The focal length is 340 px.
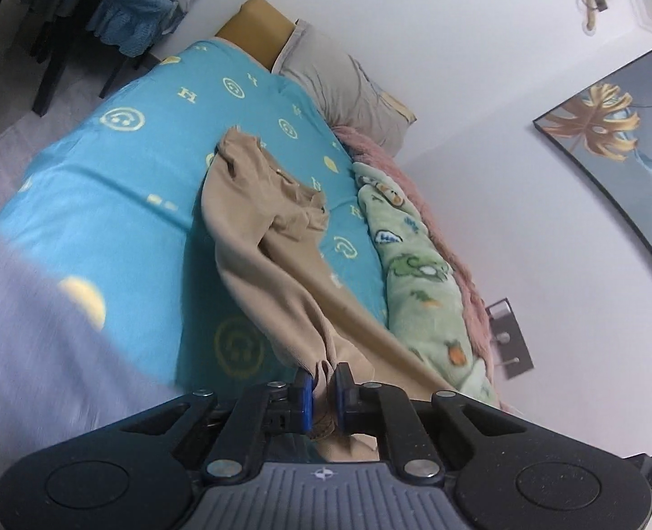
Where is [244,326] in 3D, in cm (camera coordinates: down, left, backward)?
(7.7, 10.2, -40.8)

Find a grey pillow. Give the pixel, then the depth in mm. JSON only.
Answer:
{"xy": [344, 92], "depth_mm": 1184}

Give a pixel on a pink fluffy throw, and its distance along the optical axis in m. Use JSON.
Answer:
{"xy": [381, 157], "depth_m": 1.179}

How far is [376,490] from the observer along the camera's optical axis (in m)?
0.05

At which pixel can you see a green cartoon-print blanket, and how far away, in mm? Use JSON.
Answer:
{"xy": [426, 282], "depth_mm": 777}

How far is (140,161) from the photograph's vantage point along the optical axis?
0.41m

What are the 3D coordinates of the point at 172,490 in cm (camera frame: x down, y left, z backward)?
(4.1, 2.8, -4.7)

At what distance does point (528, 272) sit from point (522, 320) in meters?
0.17

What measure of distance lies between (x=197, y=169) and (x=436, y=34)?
1290mm

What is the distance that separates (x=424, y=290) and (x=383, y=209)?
34.5 centimetres

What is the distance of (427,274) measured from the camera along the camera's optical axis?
82.0cm

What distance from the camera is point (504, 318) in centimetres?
95.4

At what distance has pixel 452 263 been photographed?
3.145ft

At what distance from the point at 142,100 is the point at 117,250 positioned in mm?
343

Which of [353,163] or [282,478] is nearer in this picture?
[282,478]

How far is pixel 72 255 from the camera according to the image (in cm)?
26.7

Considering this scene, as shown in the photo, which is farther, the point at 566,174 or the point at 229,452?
the point at 566,174

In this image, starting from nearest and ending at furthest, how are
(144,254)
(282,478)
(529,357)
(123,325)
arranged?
(282,478)
(123,325)
(144,254)
(529,357)

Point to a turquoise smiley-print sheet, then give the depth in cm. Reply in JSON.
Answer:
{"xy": [109, 210], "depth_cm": 33.2}

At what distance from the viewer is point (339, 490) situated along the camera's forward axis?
52 millimetres

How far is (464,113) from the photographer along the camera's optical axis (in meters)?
1.45
